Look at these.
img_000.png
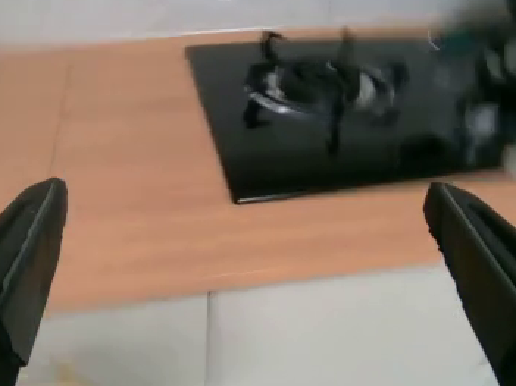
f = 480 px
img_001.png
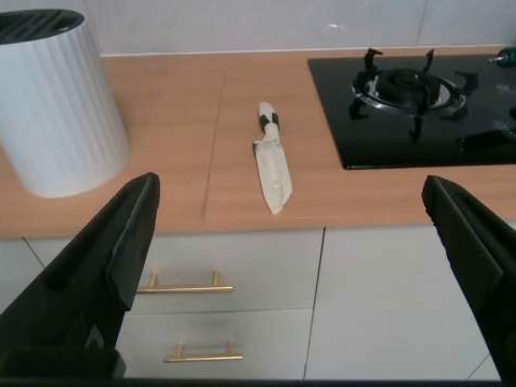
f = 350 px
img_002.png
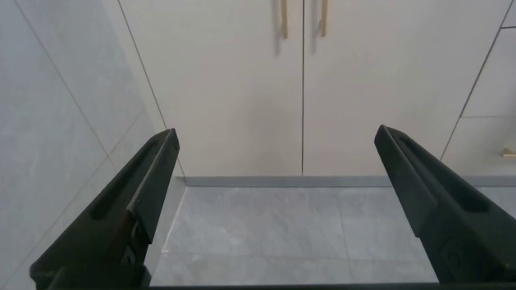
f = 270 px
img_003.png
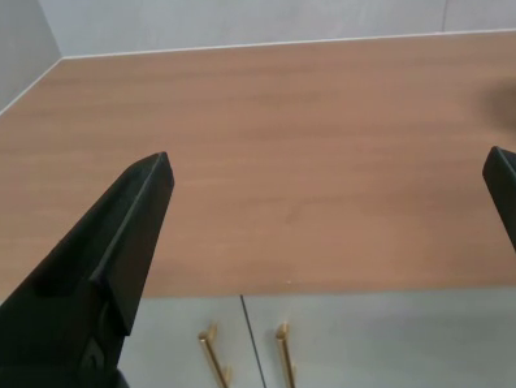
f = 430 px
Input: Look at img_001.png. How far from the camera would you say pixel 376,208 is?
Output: 0.438m
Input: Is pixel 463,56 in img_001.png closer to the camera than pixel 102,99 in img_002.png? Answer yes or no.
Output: no
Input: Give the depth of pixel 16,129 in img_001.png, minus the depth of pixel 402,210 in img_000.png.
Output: -0.078m
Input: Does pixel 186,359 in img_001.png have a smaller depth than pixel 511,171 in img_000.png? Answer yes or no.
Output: no
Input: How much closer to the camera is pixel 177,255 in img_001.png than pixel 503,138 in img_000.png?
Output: 0.105m
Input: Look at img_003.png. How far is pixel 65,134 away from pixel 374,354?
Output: 0.528m
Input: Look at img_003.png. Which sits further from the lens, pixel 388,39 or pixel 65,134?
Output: pixel 388,39
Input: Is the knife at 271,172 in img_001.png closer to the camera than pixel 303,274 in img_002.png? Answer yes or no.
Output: yes
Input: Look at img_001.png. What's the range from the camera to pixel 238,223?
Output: 0.435m
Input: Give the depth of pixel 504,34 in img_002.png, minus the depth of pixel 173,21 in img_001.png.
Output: -0.269m
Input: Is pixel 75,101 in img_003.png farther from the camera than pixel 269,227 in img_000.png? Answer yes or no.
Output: yes
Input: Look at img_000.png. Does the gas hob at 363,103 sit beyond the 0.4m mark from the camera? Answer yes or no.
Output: yes
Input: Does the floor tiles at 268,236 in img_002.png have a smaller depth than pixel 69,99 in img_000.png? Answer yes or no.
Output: no
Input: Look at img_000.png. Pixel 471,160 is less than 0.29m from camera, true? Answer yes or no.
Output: no
